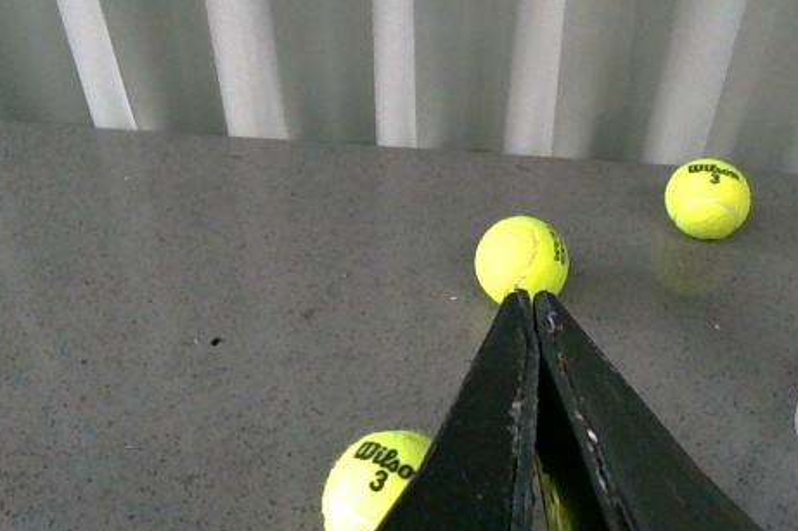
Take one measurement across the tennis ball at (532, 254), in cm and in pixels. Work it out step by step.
Real size ≈ 6.5 cm
Endpoints: (475, 264), (567, 249)
Apparent size = √((567 − 475)² + (264 − 249)²) = 93 px
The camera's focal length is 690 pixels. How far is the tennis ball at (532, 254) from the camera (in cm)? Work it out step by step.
Depth = focal length × real size / apparent size = 690 × 6.5 / 93 = 48.2 cm
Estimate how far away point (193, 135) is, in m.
0.705
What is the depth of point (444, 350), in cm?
46.2
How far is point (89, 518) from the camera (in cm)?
34.9
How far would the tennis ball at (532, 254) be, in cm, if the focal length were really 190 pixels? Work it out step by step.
Depth = focal length × real size / apparent size = 190 × 6.5 / 93 = 13.3 cm
